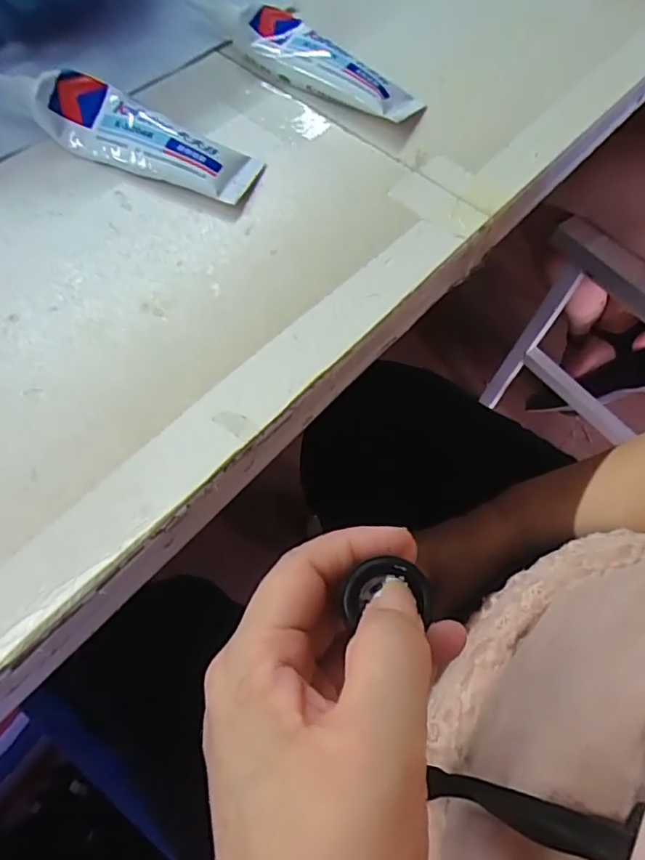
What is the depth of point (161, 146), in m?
0.249
